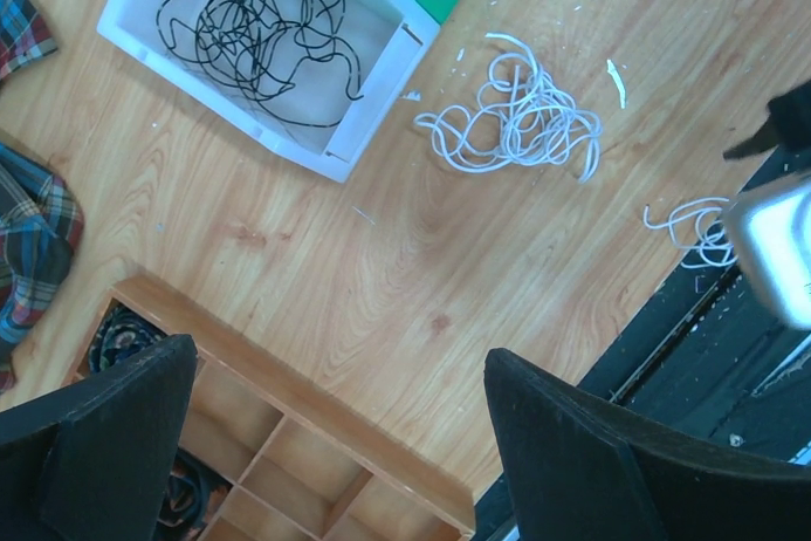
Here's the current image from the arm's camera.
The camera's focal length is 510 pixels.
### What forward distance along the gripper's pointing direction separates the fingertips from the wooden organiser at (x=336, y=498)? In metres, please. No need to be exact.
It's 0.06 m.

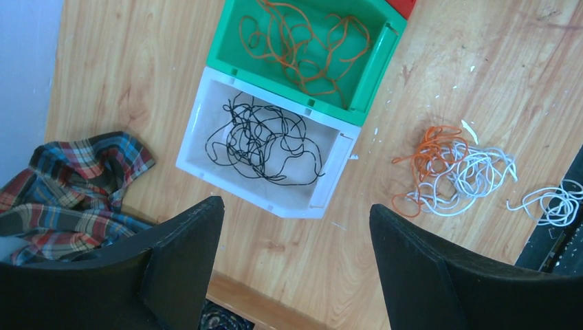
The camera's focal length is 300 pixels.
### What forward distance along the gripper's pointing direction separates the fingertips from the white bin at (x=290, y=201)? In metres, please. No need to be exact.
It's 0.11 m.

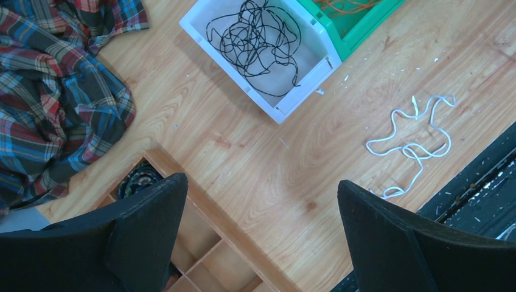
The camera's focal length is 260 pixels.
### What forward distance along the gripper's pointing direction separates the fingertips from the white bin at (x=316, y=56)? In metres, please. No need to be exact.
It's 0.27 m.

